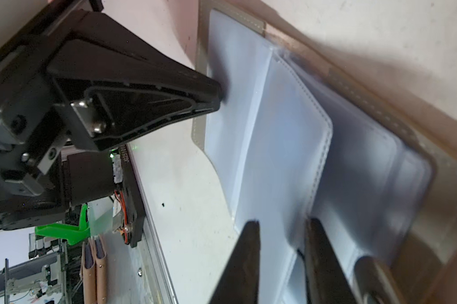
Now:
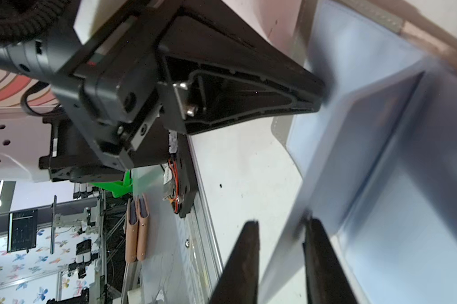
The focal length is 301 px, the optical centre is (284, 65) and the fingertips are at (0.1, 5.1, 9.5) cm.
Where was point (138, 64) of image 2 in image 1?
[25, 88]
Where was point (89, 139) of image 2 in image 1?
out of view
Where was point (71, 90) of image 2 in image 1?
out of view
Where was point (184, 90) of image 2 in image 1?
[84, 108]
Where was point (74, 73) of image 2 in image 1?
out of view
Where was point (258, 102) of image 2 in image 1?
[164, 110]
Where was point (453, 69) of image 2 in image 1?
[298, 59]
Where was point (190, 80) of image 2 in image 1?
[87, 98]
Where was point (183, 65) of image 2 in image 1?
[77, 85]
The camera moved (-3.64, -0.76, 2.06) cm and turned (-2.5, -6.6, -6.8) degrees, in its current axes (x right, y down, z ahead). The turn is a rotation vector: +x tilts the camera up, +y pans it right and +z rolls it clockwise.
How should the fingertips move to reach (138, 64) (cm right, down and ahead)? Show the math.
In image 1: (25, 88)
Lens distortion: small
Without the rotation = (25, 88) rotated by (2.5, 6.6, 6.8) degrees = (80, 47)
Shift in x = 80 - 138 = -58 px
Pixels from centre = 80 - 284 = -204 px
Depth = (focal length * move right - pixels from centre * move ahead) / shift = (301 * (-3.64) - (-204) * 2.06) / (-58) = (-1095.64 - (-420.24)) / (-58) = -675.4 / (-58) = 11.6 cm
Right of the camera = (x - centre x) * depth / focal length = (138 - 284) * 11.6 / 301 = -5.6 cm
Down from the camera = (y - centre y) * depth / focal length = (64 - 65) * 11.6 / 301 = 0.0 cm
From the fingertips = (right, down, depth) - fingertips = (-5.6, 0.0, 11.6) - (0.1, 5.1, 9.5) = (-5.7, -5.1, 2.1) cm
Would the fingertips close on that exact spot? no
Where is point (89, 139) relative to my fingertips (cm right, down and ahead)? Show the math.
In image 1: out of view, so can't triangulate
Estimated depth: about 14.6 cm
Right of the camera: about -9.4 cm
Down from the camera: about 3.4 cm
From the fingertips = (right, down, depth) - fingertips = (-9.4, 3.4, 14.6) - (0.1, 5.1, 9.5) = (-9.5, -1.7, 5.1) cm
Would the fingertips close on that exact spot? no
